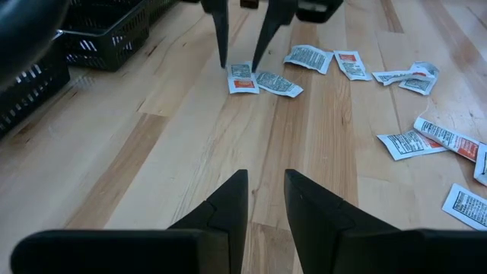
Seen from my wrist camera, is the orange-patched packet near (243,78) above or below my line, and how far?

Just 24 mm up.

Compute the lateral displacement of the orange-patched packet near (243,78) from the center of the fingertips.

13 mm to the left, approximately.

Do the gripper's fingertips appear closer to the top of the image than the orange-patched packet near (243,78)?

No.

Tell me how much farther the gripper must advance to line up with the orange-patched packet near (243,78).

201 mm along the approach axis.

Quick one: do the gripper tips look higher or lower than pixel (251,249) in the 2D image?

In the 2D image, the gripper tips appear higher than pixel (251,249).

